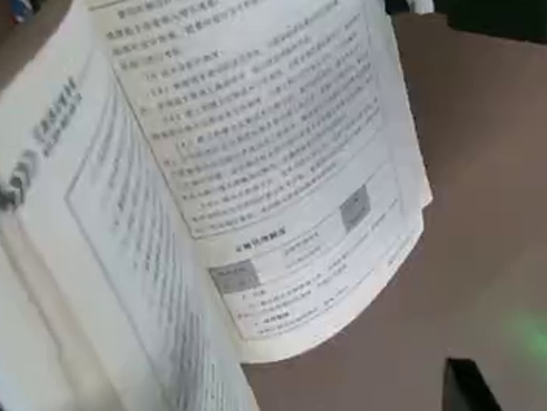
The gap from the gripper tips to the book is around two inches.
